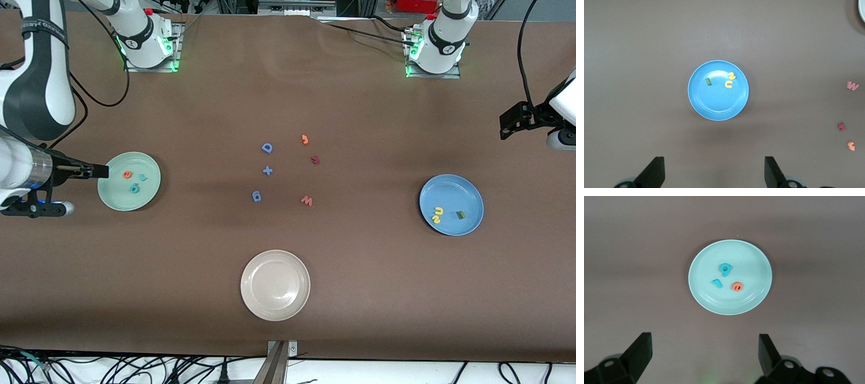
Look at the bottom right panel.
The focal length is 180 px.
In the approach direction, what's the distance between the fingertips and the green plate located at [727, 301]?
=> 12 in
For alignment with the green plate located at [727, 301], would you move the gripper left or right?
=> right
